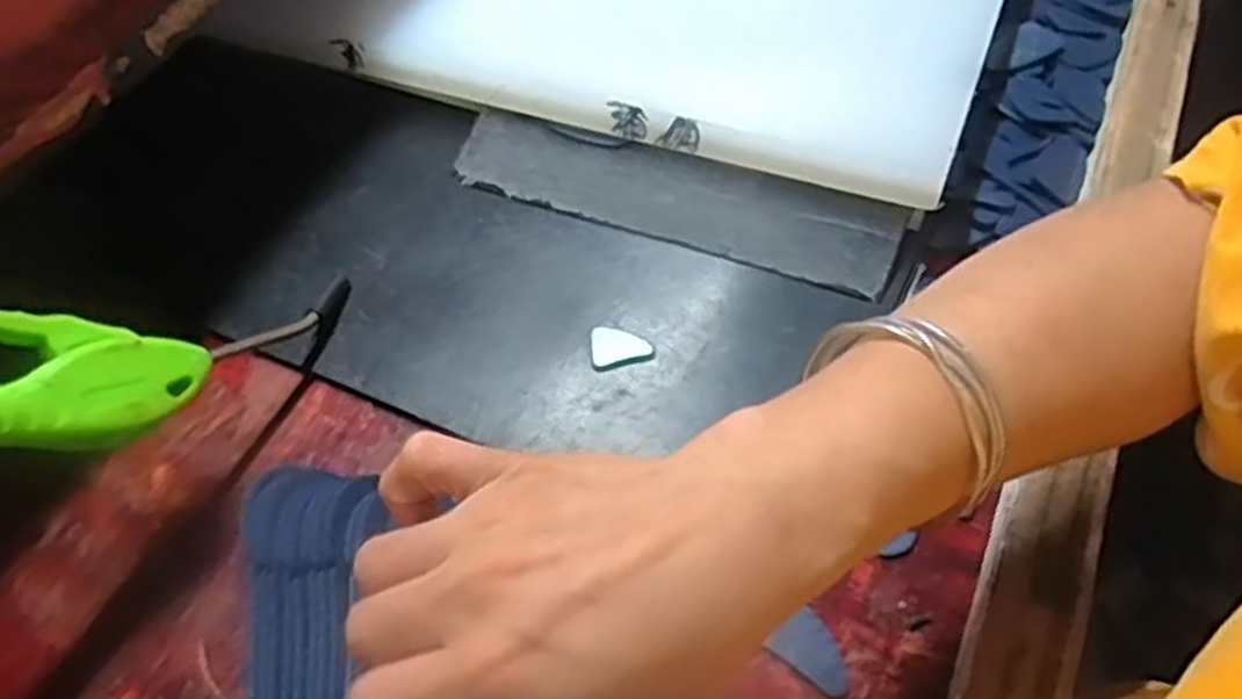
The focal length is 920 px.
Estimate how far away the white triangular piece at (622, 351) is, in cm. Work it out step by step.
Edges: (590, 350), (655, 350)
Actual span ≈ 3.0 cm
Span in pixels = 655 - 590 = 65 px
Depth = focal length × actual span / span in pixels = 920 × 3.0 / 65 = 42.5 cm
